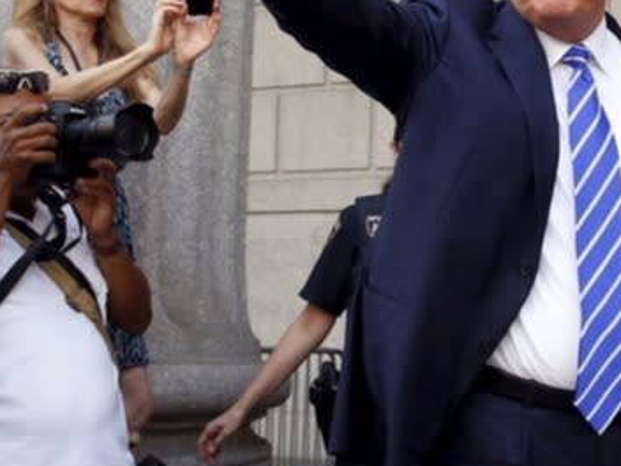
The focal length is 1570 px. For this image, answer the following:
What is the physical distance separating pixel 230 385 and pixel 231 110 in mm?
900

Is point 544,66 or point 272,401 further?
point 272,401

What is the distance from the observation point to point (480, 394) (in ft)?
9.44

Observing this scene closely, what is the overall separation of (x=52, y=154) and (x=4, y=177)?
0.11 meters

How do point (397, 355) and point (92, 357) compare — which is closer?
point (397, 355)

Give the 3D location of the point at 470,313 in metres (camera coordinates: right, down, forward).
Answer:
(0.29, 0.15, 2.82)

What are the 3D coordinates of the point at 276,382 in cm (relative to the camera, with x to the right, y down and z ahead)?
(-11, 47, 494)

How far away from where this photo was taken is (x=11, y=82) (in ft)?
10.9

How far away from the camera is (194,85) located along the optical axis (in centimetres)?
501

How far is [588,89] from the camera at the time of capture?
3.05 m

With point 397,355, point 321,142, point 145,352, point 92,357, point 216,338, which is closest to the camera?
point 397,355

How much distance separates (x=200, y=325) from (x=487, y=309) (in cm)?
220

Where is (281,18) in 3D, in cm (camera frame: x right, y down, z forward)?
(-5, -36, 264)

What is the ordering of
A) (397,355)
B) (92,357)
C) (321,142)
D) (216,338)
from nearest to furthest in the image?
(397,355)
(92,357)
(216,338)
(321,142)

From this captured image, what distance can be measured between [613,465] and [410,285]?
0.51 metres

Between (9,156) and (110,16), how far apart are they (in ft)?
3.52

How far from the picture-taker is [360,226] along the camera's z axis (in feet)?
16.2

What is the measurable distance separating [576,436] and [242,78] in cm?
258

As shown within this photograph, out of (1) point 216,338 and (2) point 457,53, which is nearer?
(2) point 457,53

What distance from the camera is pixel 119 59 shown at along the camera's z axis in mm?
3836

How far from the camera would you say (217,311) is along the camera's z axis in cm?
501

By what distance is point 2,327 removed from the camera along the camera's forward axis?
3.25 metres

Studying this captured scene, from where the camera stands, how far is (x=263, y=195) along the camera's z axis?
15.1m
